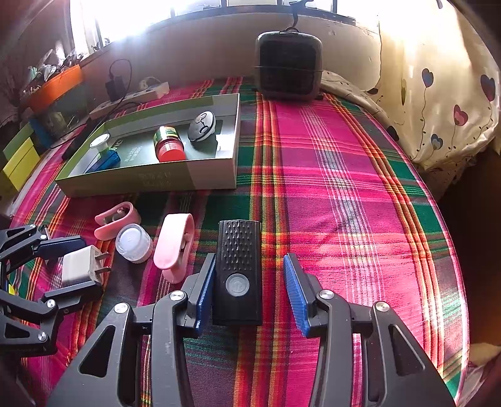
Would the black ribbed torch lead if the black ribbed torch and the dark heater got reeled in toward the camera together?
Yes

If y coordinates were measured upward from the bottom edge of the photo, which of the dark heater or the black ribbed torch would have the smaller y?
The black ribbed torch

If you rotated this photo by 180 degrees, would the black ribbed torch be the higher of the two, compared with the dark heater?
Yes

